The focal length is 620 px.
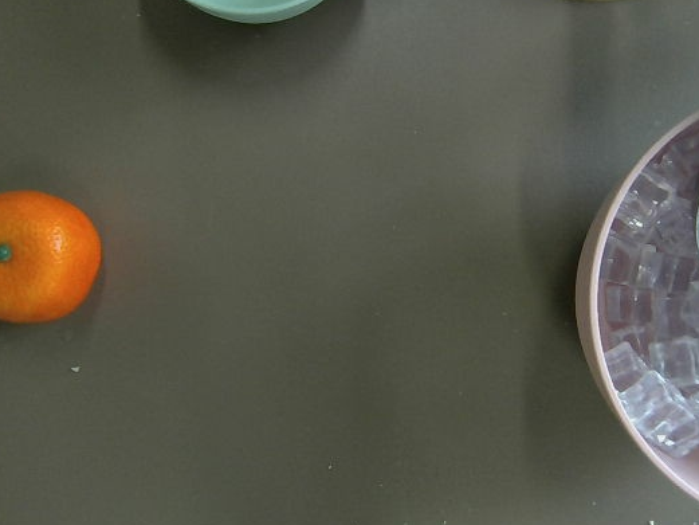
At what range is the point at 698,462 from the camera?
0.318 meters

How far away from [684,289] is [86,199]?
0.337 m

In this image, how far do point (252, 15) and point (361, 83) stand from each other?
3.18 inches

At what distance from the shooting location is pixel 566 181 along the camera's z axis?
14.60 inches

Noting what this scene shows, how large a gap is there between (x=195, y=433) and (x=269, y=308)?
85 mm

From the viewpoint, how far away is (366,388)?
14.56 inches

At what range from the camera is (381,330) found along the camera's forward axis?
0.370m

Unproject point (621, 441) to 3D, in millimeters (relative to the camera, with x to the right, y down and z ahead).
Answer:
(160, 105, 368)

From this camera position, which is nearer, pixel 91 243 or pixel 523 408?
pixel 91 243

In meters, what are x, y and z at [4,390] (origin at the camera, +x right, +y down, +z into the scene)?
(-0.204, 0.075, 0.370)

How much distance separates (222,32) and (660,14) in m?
0.269

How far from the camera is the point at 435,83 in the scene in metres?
0.373

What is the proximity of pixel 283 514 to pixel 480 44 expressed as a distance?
0.304m

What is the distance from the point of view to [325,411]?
1.212 ft

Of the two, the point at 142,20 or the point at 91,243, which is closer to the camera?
the point at 91,243

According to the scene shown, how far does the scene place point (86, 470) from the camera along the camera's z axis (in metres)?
0.369

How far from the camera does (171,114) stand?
373mm

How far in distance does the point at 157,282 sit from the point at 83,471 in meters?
0.118

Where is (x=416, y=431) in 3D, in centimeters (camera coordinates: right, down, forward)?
(3.9, 9.9, 36.9)

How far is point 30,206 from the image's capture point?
0.323 meters

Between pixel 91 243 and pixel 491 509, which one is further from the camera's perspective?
pixel 491 509
